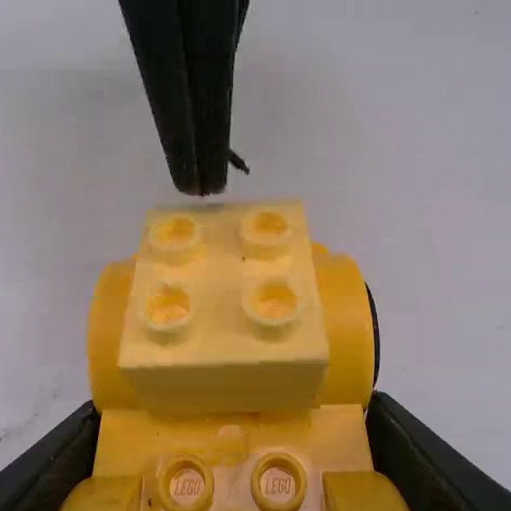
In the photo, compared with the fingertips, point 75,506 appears lower.
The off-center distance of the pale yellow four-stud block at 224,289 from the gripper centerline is 0.2 centimetres left.
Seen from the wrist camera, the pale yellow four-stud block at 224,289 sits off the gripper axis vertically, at 3.8 centimetres up.
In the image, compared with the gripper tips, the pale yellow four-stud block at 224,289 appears higher.
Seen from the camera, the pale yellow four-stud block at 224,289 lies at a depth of 7.1 centimetres.
